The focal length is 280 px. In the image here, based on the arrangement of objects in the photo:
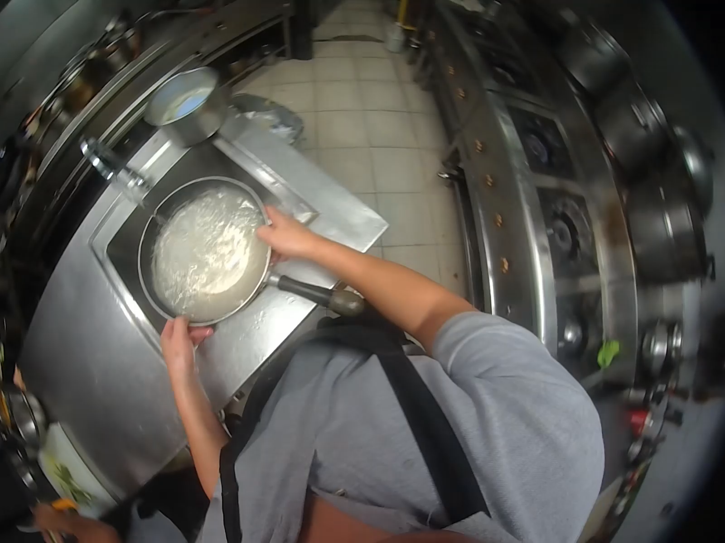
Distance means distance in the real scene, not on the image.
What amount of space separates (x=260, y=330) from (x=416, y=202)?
123.2 cm

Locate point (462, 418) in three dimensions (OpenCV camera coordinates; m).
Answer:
(0.069, 0.097, 0.158)

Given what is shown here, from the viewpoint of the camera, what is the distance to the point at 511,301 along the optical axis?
32.99 inches

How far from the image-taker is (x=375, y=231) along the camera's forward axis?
56.1 centimetres

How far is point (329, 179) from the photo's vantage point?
56.1 cm

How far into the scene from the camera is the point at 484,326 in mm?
253

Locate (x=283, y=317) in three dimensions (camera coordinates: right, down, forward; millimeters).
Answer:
(-147, 88, 508)

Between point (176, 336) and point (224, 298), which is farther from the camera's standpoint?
point (224, 298)

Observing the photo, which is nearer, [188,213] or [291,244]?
[291,244]

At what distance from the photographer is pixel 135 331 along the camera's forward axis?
0.46 m

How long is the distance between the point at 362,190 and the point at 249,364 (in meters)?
1.21

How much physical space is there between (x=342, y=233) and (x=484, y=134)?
0.79 meters

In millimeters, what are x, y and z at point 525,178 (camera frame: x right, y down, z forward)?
(550, -302, 772)

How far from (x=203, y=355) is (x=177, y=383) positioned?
0.14 meters

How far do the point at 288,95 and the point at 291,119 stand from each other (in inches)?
31.79

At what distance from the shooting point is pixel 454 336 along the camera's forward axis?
0.840 ft

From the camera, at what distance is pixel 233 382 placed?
1.547 feet

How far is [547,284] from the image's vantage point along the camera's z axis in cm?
72.0

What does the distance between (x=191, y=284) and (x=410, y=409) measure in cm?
47.3

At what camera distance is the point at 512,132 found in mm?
802
